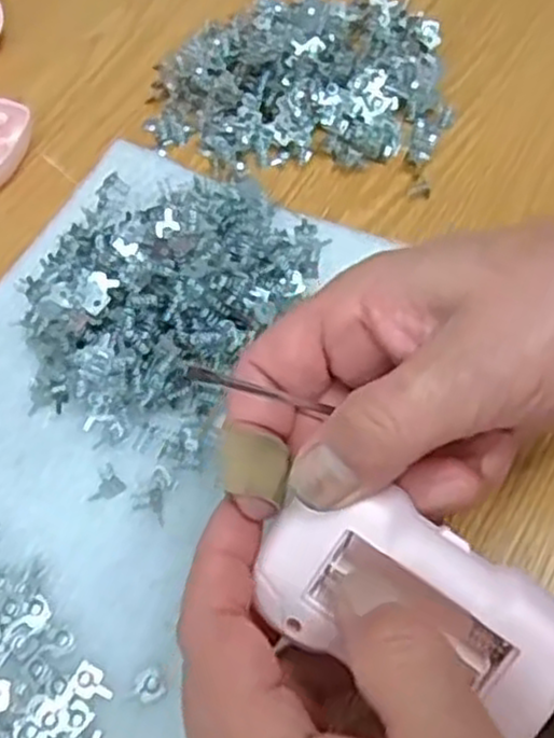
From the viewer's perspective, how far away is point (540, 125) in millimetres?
402

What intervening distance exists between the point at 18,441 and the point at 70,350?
41mm

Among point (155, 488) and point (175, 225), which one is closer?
point (155, 488)

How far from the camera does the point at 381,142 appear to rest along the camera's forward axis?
0.392 m

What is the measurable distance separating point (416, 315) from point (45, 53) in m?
0.334

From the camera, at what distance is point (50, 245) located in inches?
14.04

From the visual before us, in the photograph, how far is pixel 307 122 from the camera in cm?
39.3

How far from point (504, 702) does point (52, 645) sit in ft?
0.486

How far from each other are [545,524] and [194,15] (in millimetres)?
340

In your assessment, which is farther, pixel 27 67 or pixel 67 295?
pixel 27 67

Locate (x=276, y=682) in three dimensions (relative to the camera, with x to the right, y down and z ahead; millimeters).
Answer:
(0, 76, 200)

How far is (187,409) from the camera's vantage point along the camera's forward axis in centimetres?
31.2

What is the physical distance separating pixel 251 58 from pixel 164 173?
0.087m

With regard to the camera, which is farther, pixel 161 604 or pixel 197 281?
pixel 197 281

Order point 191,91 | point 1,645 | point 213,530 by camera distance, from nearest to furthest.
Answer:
point 213,530 < point 1,645 < point 191,91

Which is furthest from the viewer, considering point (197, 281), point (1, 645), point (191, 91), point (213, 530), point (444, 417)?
point (191, 91)

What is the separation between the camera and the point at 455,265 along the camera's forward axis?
0.716 ft

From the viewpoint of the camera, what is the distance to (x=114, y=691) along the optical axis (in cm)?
27.0

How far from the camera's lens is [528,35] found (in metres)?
0.437

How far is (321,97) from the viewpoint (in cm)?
39.5

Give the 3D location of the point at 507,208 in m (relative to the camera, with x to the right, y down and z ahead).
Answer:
(0.109, -0.076, 0.382)

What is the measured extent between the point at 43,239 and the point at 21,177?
0.056m

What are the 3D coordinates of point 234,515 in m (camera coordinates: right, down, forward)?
(-0.012, 0.042, 0.235)
